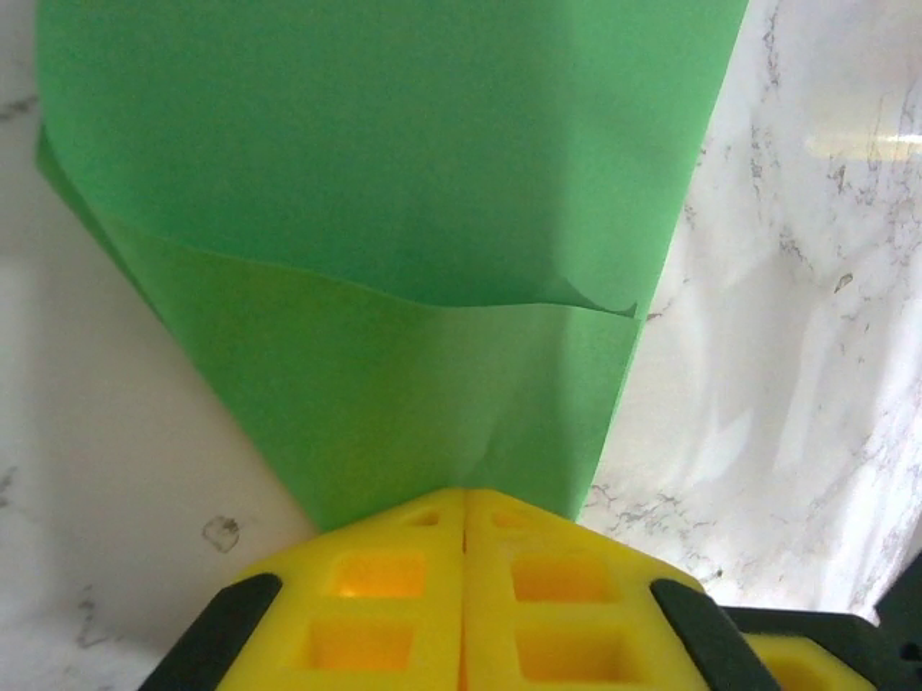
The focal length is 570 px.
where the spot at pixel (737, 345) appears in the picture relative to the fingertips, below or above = above
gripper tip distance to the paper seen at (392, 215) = 5.3cm
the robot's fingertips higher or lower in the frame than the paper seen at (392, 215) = lower
